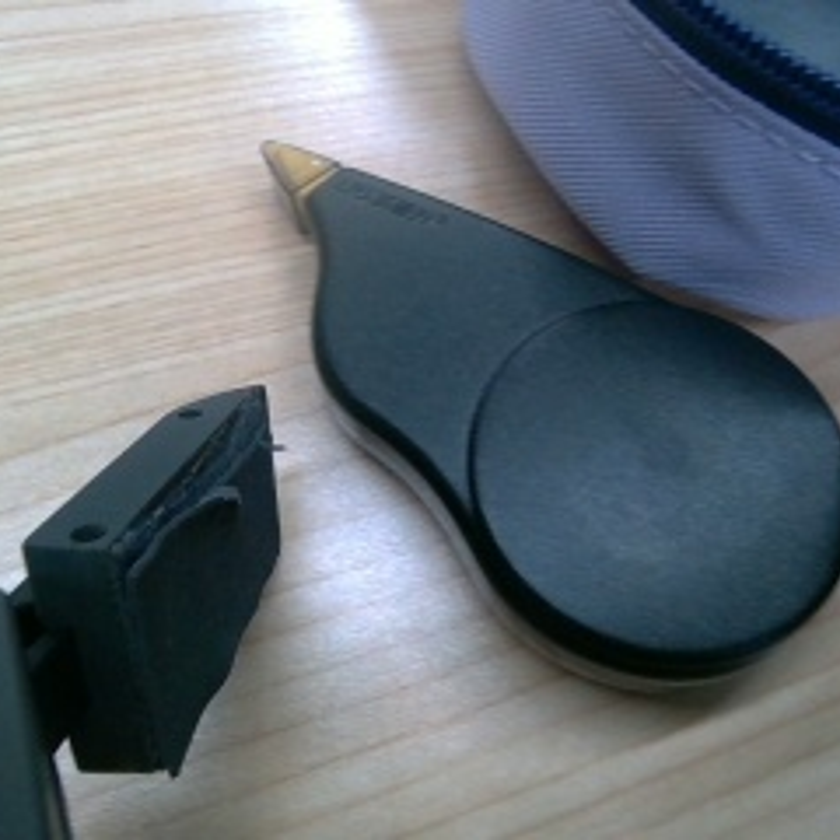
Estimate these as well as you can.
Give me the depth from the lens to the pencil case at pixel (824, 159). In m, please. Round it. 0.08
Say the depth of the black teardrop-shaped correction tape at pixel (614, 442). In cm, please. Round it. 9
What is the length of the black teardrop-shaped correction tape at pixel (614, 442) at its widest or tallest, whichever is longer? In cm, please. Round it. 7
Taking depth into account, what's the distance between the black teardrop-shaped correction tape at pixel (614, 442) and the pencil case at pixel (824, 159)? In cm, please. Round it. 4
